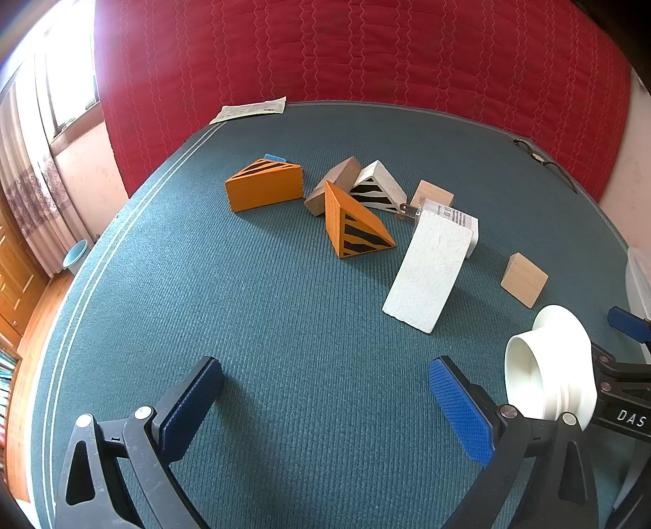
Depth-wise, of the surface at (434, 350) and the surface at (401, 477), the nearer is the surface at (401, 477).
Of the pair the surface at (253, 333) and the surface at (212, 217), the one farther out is the surface at (212, 217).
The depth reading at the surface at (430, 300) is 12.0 centimetres.
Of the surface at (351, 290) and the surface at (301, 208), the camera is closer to the surface at (351, 290).
